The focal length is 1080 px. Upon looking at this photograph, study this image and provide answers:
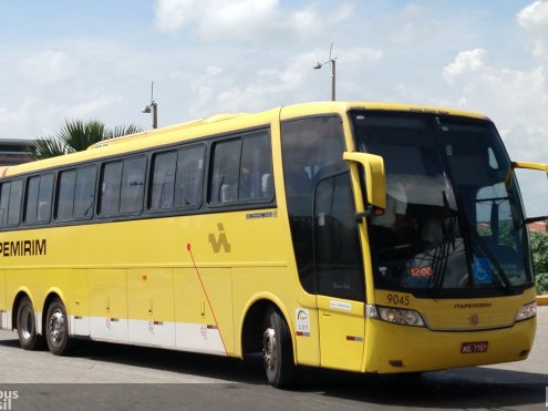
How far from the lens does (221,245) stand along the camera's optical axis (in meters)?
13.4

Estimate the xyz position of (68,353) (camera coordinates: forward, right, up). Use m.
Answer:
(17.87, -3.38, -2.44)

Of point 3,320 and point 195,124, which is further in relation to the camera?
point 3,320

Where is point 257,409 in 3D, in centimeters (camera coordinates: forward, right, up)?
(1064, -16, -200)

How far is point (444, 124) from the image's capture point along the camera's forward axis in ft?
39.0

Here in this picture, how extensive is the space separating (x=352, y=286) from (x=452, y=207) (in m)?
1.33

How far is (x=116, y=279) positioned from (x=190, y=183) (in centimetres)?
267

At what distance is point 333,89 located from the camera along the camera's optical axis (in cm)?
3091

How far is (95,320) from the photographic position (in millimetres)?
16861

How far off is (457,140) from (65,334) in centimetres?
852

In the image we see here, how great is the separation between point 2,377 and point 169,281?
8.16 ft

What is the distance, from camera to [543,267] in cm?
2826

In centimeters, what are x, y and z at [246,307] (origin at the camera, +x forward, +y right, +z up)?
(1285, -33, -121)

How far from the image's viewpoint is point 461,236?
36.7 feet

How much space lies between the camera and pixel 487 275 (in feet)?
37.0

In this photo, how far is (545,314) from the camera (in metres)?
22.7

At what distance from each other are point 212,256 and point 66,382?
237 cm

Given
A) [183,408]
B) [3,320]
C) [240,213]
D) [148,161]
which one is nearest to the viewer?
[183,408]

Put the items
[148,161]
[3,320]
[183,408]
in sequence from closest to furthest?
[183,408], [148,161], [3,320]

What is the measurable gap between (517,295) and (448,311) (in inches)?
37.9

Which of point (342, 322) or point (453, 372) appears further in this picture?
point (453, 372)

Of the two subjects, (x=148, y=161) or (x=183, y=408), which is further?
(x=148, y=161)

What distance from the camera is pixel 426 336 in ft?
35.6
